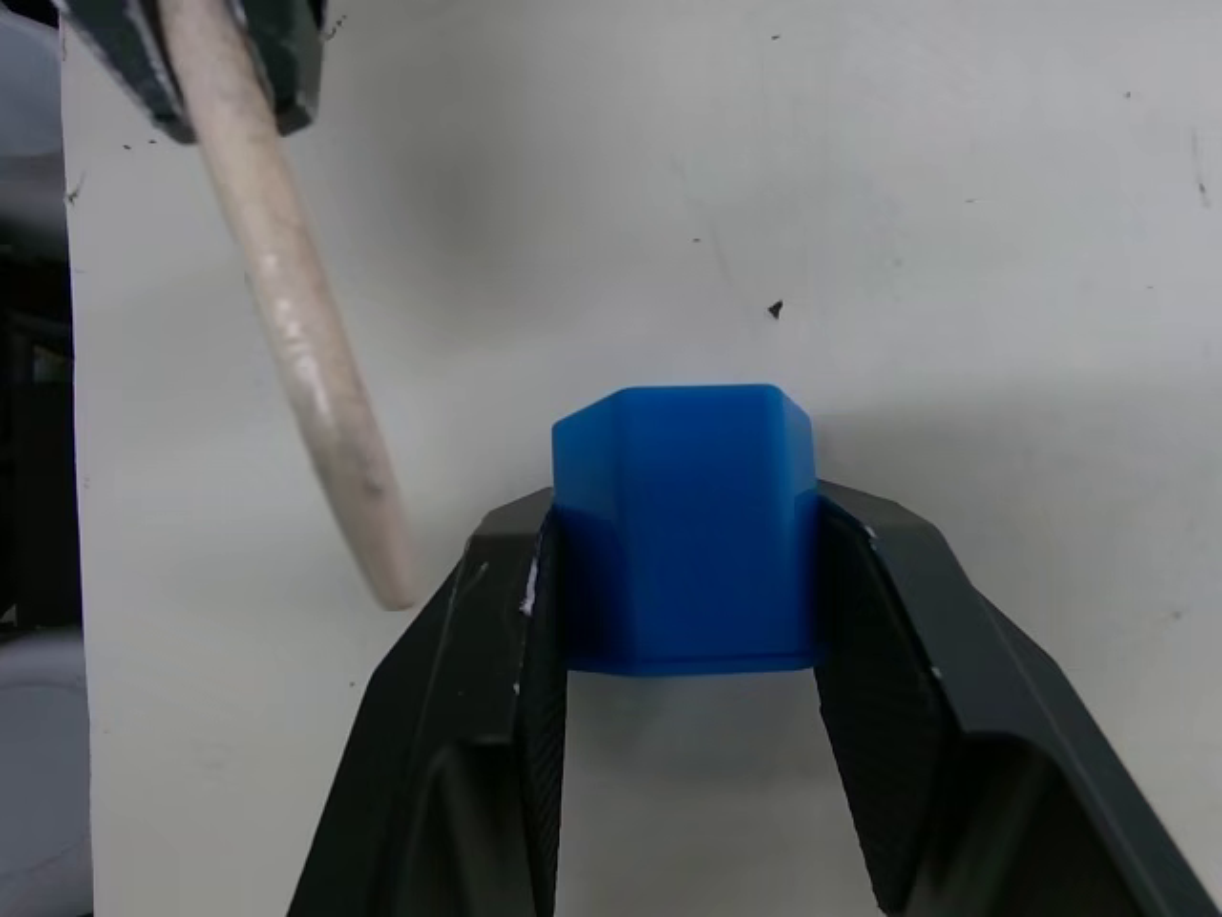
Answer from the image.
<question>Tell me the distance between the camera and the blue block near (686, 526).</question>
<answer>76mm.</answer>
<question>What gripper opening do I need for the blue block near (686, 526)?</question>
<answer>28mm.</answer>
